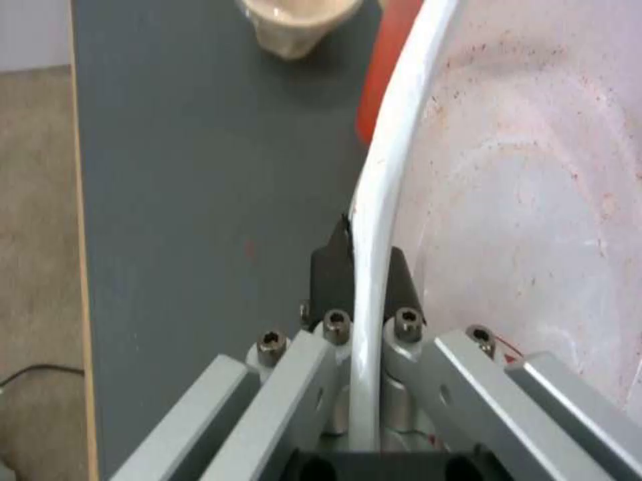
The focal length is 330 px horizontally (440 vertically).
### How far apart, point to point, are pixel (53, 169) and pixel (20, 70) (centimeters)? Roughly is fine. Say it as you would aloud.
Thirty-six centimetres.

### Depth ordering question: pixel (581, 213) in front of pixel (361, 115) relative to the camera?
Yep.

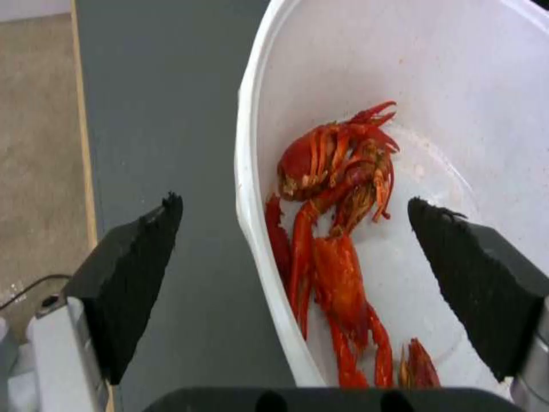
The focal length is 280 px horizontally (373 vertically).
### How far apart, point to point, are pixel (345, 213) and pixel (319, 135) (centimeters)? Roughly is fine. Say it as you would aloud.
Four centimetres.

### Depth ordering question: pixel (55, 118) in front of pixel (345, 213) relative to the camera?
Nope.

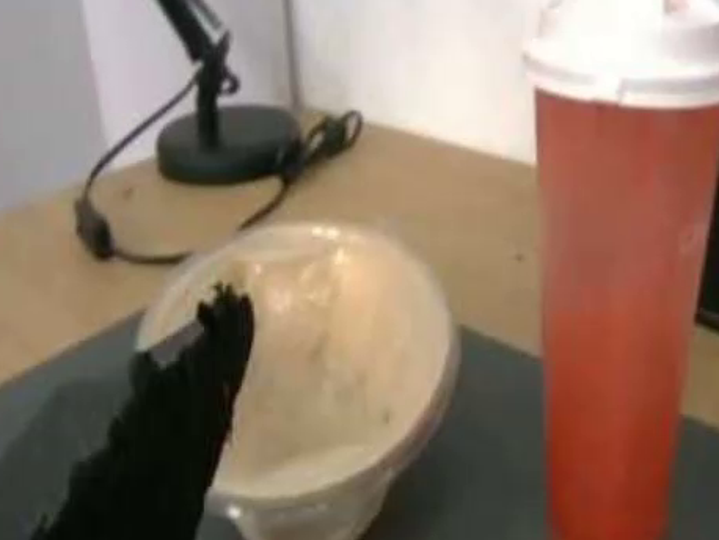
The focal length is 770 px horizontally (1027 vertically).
### How far apart, point to point, are pixel (154, 244) and pixel (575, 240) (centimeters)? Roughly is fine. Say it as you would aloud.
Forty-six centimetres.

### Depth ordering question: pixel (41, 247) in front of pixel (583, 182) relative to the camera?
Nope.

